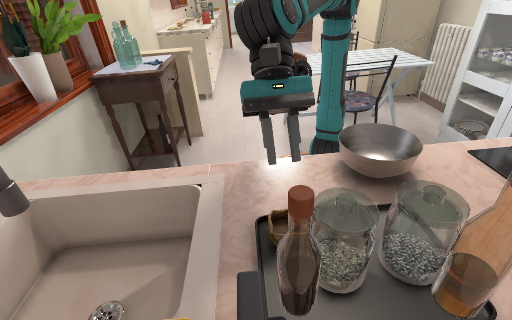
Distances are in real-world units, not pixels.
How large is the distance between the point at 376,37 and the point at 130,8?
2595 millimetres

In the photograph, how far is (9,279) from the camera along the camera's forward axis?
0.536m

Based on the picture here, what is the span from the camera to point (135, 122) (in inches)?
95.92

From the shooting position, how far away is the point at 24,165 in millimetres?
1206

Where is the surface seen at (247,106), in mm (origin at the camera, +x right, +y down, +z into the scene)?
(-13, -81, 394)

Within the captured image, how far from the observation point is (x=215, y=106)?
349.6cm

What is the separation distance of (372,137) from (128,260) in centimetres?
66.8

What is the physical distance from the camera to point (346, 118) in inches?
115.00

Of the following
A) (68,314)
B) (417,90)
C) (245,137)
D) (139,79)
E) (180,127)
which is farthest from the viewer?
(417,90)

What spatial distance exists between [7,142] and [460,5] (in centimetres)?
364.3

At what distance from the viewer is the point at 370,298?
353mm

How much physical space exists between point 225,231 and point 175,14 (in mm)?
4815

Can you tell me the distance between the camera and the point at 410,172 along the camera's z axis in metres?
0.582

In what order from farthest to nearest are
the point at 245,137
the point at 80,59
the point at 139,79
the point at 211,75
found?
the point at 211,75, the point at 245,137, the point at 80,59, the point at 139,79

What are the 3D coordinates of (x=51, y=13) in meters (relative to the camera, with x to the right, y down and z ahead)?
(-1.114, -0.798, 1.425)

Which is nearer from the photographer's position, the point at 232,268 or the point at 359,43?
the point at 232,268

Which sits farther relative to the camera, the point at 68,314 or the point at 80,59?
the point at 80,59

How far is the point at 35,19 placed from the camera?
1.415m

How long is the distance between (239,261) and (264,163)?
28.2cm

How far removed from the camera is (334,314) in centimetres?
33.9

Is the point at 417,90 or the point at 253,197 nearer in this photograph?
the point at 253,197

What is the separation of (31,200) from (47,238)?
111mm

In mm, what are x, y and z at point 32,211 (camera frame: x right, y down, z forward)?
(-507, 117, 594)
